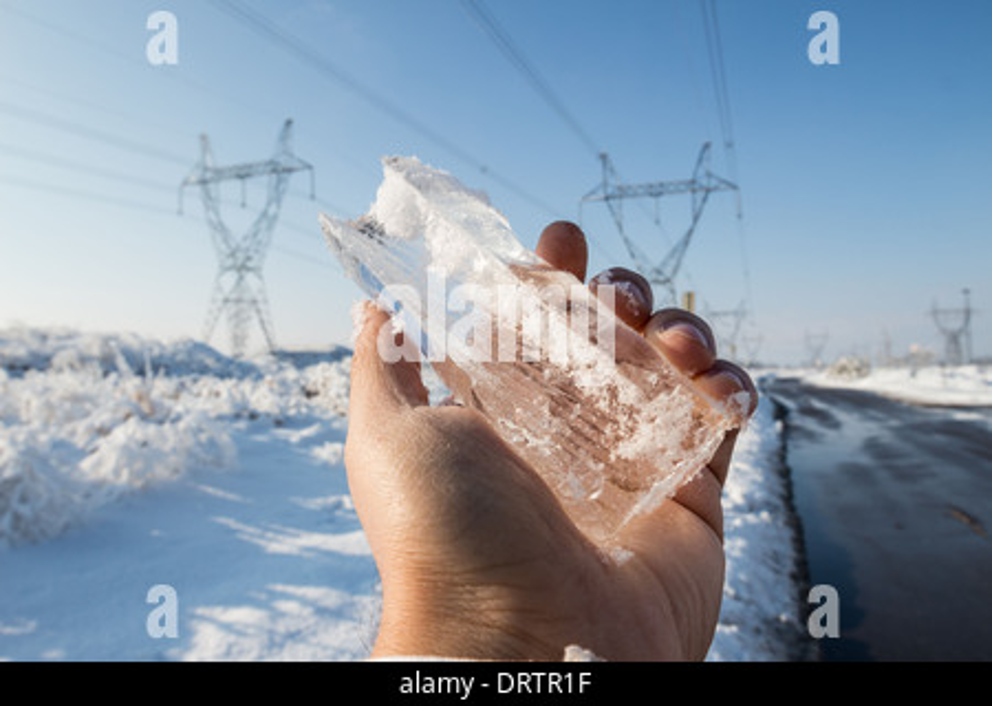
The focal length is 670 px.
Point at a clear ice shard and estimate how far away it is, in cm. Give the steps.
Pixel: (527, 347)
Opposite edges: (373, 206), (673, 488)
Size in the image = sqrt((673 - 373)**2 + (488 - 206)**2) = 412 px
Physical size ~ 10.0 cm
Depth = focal length * physical size / size in the image = 670 * 10.0 / 412 = 16.3 cm
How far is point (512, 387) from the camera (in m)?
0.17
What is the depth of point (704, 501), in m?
0.18
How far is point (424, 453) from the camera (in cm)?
13.9
